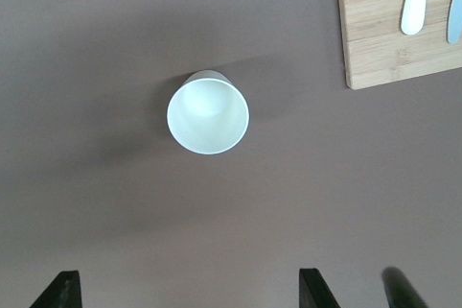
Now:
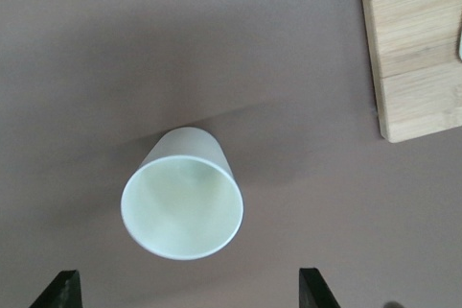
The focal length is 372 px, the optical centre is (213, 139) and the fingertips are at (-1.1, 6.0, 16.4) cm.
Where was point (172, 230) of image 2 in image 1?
[198, 133]
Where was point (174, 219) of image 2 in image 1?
[200, 126]
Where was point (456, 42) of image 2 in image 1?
[399, 19]
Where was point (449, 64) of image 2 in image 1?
[394, 34]
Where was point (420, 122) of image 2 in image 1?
[373, 75]
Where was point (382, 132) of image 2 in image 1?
[347, 82]
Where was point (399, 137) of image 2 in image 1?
[358, 85]
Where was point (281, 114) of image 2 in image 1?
[276, 65]
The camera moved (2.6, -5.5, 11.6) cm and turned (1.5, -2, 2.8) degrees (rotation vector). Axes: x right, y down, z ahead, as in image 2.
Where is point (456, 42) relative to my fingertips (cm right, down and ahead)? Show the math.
Match in image 1: (399, 19)
Lens distortion: small
With the camera's turn undone = (399, 19) rotated by (-1.5, 2, -2.8) degrees = (408, 18)
Shift in x = 408 - 456 = -48 px
Pixels from centre = 408 - 213 = 195 px
Depth = (focal length * move right - pixels from centre * move ahead) / shift = (372 * 2.6 - 195 * 11.6) / (-48) = (967.2 - 2262) / (-48) = -1294.8 / (-48) = 27.0 cm
Right of the camera ≈ 17.9 cm
Down from the camera ≈ -7.1 cm
From the fingertips = (right, down, depth) - fingertips = (17.9, -7.1, 27.0) - (-1.1, 6.0, 16.4) = (19.0, -13.1, 10.6) cm
Between the fingers? no
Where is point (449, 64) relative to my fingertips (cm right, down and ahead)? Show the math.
Match in image 1: (394, 34)
Lens distortion: small
With the camera's turn undone = (394, 34) rotated by (-1.5, 2, -2.8) degrees = (404, 34)
Shift in x = 404 - 449 = -45 px
Pixels from centre = 404 - 213 = 191 px
Depth = (focal length * move right - pixels from centre * move ahead) / shift = (372 * 2.6 - 191 * 11.6) / (-45) = (967.2 - 2215.6) / (-45) = -1248.4 / (-45) = 27.7 cm
Right of the camera ≈ 17.7 cm
Down from the camera ≈ -5.7 cm
From the fingertips = (right, down, depth) - fingertips = (17.7, -5.7, 27.7) - (-1.1, 6.0, 16.4) = (18.8, -11.7, 11.3) cm
Between the fingers? no
